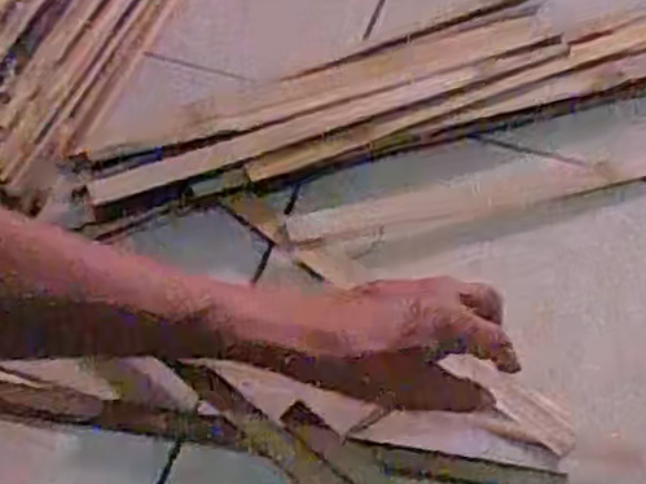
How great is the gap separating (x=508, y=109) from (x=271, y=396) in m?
0.29

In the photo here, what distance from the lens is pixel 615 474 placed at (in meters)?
0.53

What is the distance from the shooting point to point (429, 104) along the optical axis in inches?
26.53

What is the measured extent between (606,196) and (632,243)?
0.04m

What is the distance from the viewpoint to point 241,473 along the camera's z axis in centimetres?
55.6

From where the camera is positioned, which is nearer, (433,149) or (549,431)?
(549,431)

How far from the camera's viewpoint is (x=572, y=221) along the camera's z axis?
0.65 m

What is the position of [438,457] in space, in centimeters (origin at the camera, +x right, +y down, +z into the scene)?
(7.4, 13.8, 55.1)

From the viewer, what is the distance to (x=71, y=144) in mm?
663

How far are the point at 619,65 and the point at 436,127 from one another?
15.7cm

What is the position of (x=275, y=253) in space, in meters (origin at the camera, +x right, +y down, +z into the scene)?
(-0.034, 0.009, 0.639)

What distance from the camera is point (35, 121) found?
60.2 centimetres

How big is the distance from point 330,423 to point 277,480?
0.05m

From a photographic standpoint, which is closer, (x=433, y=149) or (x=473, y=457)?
(x=473, y=457)

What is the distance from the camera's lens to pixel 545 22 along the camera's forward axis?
712mm

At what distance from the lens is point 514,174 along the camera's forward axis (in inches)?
26.21

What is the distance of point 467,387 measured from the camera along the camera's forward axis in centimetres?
56.1

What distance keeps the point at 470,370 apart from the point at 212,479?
18.0 centimetres

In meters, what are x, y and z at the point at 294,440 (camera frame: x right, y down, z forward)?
(-0.018, 0.129, 0.560)

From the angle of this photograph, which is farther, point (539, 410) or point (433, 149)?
point (433, 149)

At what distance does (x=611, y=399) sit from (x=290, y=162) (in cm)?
28.0
